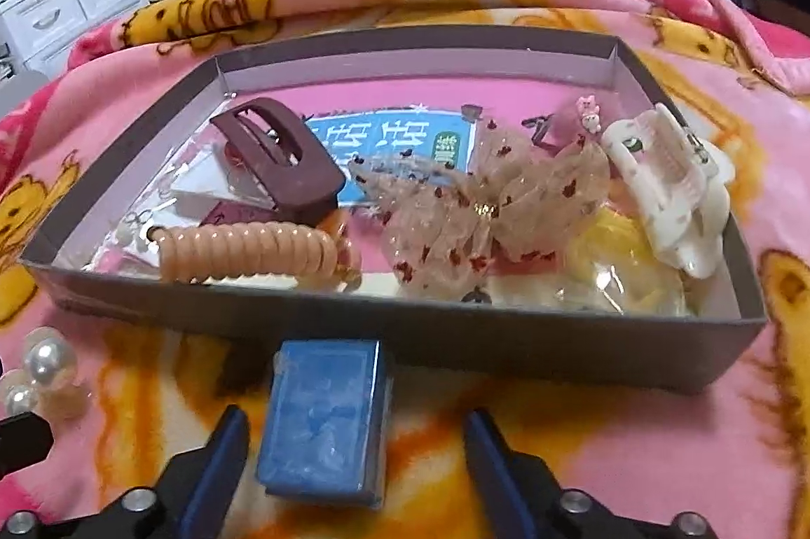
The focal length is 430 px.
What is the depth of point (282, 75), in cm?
28.8
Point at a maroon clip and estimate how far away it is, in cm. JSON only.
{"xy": [291, 165], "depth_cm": 17.2}
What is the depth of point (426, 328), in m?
0.11
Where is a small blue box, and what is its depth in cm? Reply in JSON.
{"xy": [331, 393], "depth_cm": 10.8}
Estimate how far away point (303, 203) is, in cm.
15.8
